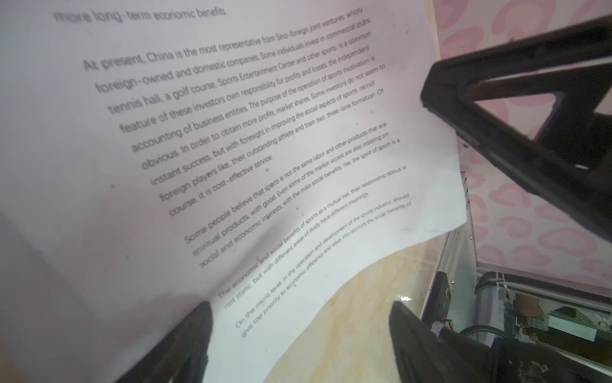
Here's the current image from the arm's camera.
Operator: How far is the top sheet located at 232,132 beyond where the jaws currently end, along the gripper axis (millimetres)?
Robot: 38 mm more.
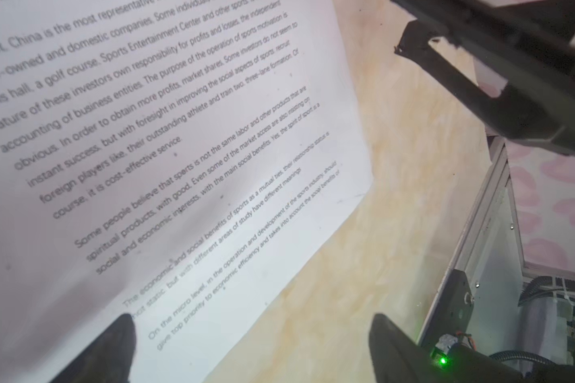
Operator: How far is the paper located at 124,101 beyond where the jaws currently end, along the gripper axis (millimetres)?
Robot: 44 mm more.
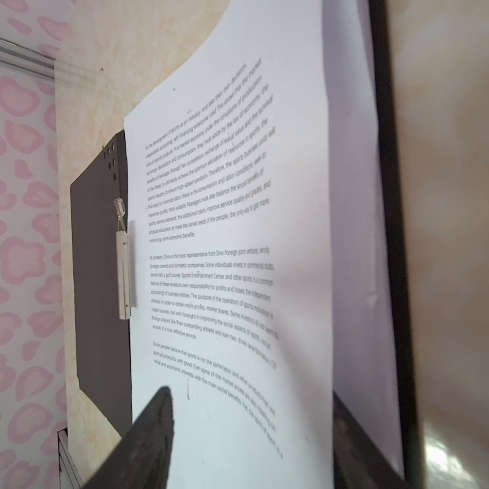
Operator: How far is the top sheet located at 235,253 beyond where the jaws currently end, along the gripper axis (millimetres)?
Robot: 72 mm more.
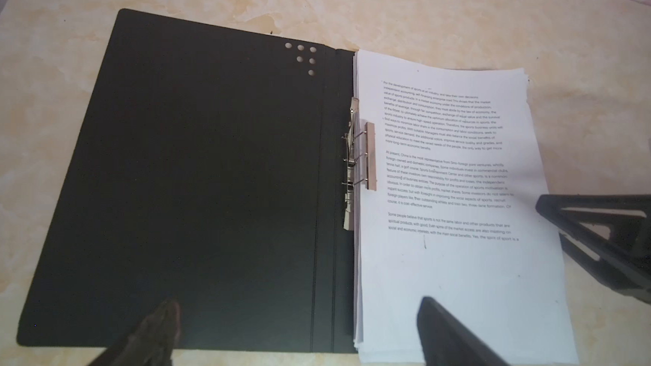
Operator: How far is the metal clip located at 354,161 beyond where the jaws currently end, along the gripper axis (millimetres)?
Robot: 185 mm more.
